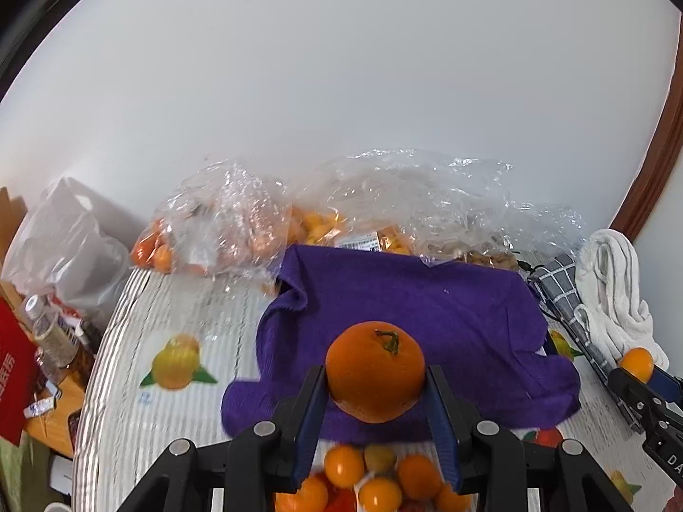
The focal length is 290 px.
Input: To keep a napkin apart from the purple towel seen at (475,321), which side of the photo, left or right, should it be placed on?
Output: left
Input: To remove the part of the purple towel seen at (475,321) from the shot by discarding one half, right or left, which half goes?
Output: right
